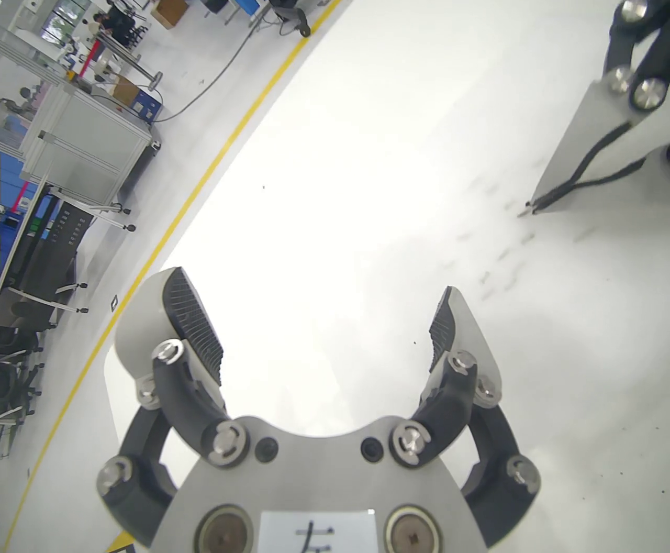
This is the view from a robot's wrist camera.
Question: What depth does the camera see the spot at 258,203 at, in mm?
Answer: 313 mm

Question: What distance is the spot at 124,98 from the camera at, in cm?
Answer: 260.5 cm

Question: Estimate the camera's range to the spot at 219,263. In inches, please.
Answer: 12.7 in

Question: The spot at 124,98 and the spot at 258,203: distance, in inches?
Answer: 145.3 in

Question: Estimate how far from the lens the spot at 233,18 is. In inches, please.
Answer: 97.9 in

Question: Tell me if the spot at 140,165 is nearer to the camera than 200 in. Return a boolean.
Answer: true

